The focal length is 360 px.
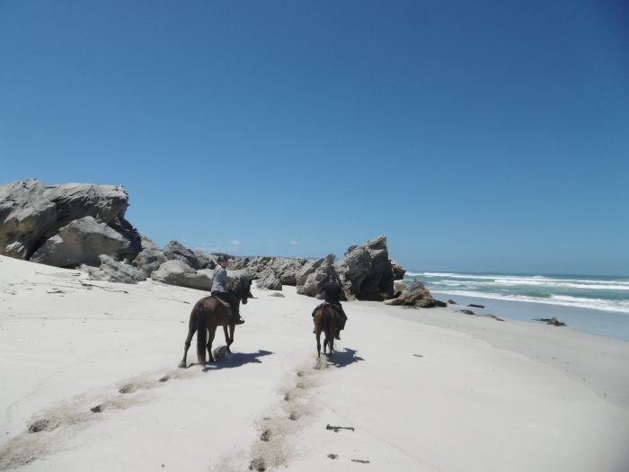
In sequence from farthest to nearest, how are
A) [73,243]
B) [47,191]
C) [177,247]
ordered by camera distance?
[177,247]
[47,191]
[73,243]

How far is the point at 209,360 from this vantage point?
277 inches

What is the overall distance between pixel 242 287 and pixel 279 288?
16310 millimetres

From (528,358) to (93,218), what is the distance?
20.0m

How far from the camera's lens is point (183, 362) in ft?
21.5

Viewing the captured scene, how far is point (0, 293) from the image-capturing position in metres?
9.58

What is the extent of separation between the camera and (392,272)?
27141mm

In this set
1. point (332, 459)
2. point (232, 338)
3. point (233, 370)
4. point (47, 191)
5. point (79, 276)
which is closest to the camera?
point (332, 459)

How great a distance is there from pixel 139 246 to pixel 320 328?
1931cm

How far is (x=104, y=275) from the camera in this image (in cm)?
1426

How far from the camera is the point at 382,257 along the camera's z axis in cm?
2555

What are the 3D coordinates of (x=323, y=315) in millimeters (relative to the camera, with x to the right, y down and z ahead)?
(214, 1794, 8148)

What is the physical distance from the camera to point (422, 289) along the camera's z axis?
23234mm

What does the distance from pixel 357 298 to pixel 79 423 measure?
2137 centimetres

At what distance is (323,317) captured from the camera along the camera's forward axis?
8133 millimetres

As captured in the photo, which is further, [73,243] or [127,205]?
[127,205]

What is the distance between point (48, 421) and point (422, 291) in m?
21.2

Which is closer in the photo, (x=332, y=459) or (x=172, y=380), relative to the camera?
(x=332, y=459)

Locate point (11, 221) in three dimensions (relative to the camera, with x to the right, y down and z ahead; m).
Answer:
(-14.78, -0.70, 17.50)

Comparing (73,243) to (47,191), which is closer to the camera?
(73,243)

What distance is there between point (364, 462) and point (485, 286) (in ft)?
170

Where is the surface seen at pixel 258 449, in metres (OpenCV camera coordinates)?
(-0.63, 2.38, 4.01)

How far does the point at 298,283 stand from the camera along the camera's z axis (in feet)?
84.7
